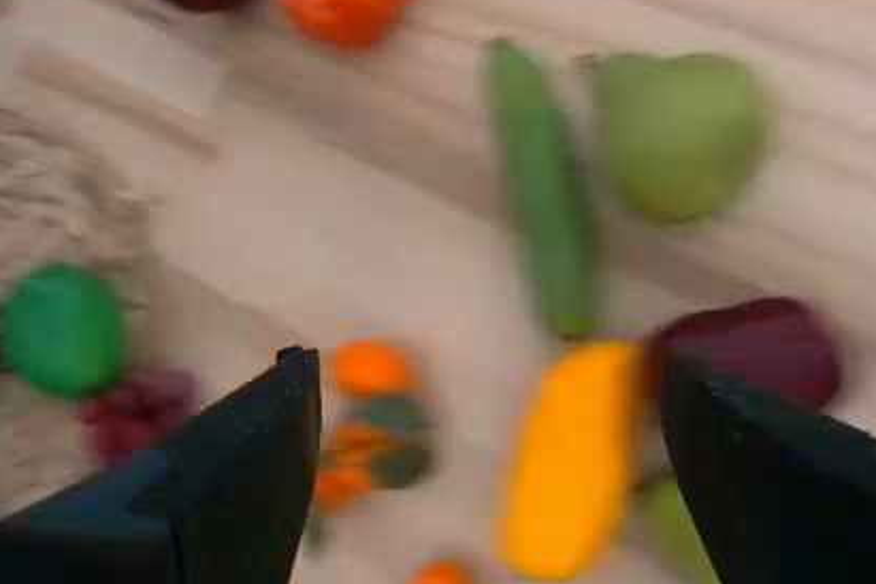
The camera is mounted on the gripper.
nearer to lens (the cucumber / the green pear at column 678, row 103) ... the green pear
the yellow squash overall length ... 10.9 centimeters
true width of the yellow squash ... 5.1 centimeters
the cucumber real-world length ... 16.2 centimeters
